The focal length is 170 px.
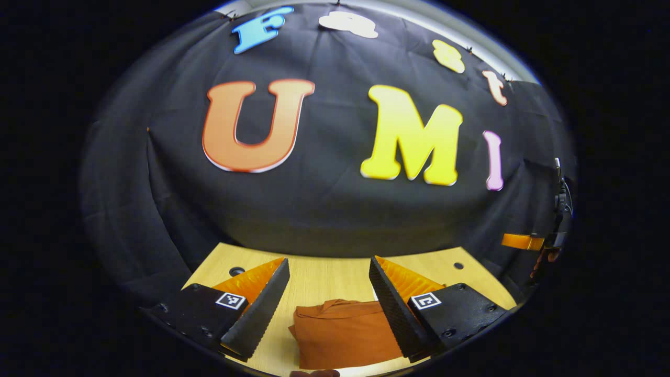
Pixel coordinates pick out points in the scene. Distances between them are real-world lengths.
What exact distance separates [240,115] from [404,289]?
1.616ft

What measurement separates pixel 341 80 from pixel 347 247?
583mm

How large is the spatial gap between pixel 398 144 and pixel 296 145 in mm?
275

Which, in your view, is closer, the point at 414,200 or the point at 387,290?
the point at 387,290

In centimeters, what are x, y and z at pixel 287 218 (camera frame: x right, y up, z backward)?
(-13.4, -8.4, -46.7)

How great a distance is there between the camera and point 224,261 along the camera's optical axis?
468 millimetres

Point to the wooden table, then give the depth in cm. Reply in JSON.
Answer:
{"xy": [324, 275], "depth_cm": 50.7}

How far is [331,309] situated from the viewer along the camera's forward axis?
358 millimetres

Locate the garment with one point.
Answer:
(343, 335)

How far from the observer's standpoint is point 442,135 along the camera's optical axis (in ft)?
1.39

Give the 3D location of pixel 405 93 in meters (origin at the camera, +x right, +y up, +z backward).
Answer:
(0.211, 0.328, -0.374)

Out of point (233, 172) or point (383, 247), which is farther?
point (383, 247)

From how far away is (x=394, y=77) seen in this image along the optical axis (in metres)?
0.35

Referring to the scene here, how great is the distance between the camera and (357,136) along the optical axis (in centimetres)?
40.7

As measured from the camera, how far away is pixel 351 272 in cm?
52.8

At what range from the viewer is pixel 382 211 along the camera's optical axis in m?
0.48

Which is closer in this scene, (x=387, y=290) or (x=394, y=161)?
(x=387, y=290)

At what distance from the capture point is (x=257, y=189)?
42.4 centimetres

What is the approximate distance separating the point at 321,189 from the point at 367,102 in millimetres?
296
